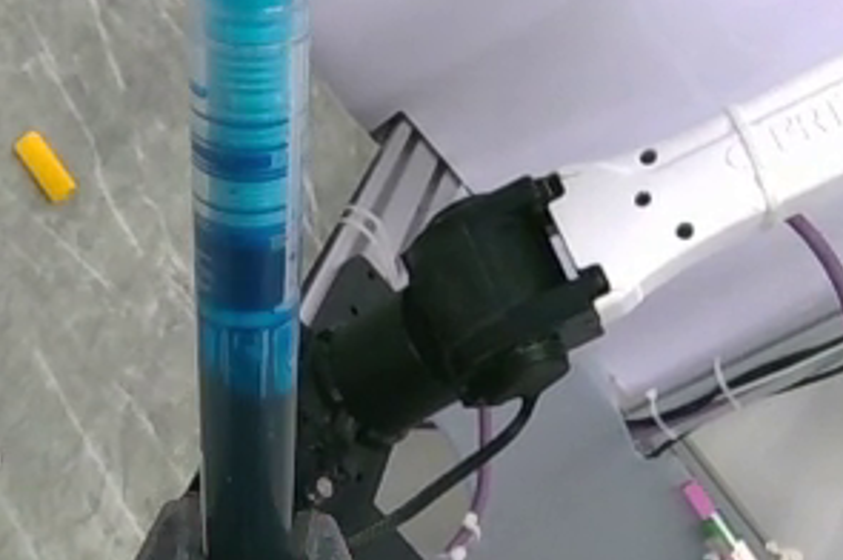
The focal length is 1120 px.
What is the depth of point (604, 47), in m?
0.731
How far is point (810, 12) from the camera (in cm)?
68.6
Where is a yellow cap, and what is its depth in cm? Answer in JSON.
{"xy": [32, 150], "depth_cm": 48.6}
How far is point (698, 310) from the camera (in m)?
0.817
